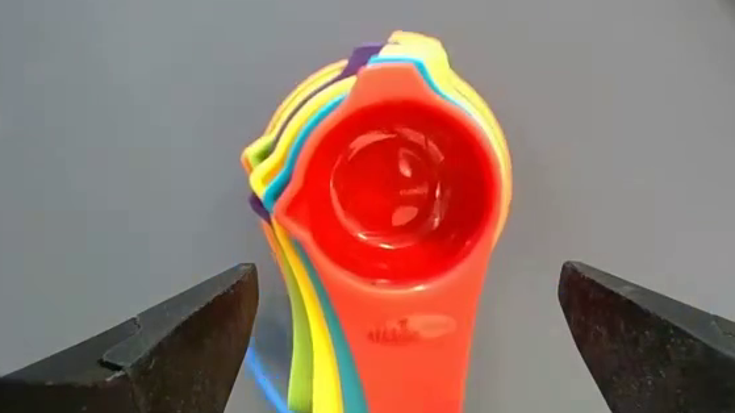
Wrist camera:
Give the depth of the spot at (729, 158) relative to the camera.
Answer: 19.9 centimetres.
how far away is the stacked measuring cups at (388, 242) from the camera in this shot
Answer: 14.7 centimetres.
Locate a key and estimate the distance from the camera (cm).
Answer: I can't find the key in this picture.
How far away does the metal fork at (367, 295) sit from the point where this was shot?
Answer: No metal fork in view, so I can't say.
